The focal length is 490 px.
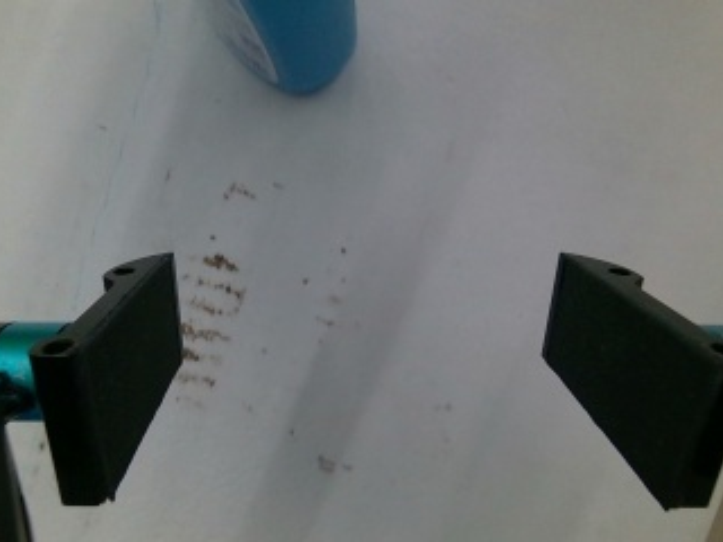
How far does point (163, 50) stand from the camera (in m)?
0.219

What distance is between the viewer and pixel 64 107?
0.220m

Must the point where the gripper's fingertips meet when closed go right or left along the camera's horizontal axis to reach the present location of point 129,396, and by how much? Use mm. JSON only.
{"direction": "left", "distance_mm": 40}

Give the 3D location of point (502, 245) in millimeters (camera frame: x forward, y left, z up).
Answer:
(220, -61, 11)

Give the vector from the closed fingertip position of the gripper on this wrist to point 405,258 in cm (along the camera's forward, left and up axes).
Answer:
(10.6, -1.9, 1.3)

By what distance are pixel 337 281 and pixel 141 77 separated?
0.431 feet

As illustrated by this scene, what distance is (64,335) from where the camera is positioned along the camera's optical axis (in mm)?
71

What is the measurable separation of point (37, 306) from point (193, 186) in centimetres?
9.5

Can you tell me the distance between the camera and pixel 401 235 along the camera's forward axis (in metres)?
0.220

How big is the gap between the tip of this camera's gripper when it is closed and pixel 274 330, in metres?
0.115

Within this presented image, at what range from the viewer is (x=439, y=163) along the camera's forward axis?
22.0 centimetres

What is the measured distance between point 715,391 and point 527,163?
163 millimetres

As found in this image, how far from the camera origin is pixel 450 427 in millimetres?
220

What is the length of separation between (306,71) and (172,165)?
0.252 feet

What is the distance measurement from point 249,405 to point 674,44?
0.242 m

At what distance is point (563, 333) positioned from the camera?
112mm

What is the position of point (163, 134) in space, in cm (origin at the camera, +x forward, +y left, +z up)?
(22.0, 9.2, 6.3)

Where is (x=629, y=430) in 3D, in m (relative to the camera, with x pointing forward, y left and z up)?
(0.087, -0.045, -0.027)

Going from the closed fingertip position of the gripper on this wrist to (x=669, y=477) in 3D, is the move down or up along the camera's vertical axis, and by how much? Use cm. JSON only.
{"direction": "down", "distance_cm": 2.4}

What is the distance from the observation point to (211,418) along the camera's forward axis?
221 millimetres

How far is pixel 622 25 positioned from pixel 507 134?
0.218 feet

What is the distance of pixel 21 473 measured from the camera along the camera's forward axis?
221mm
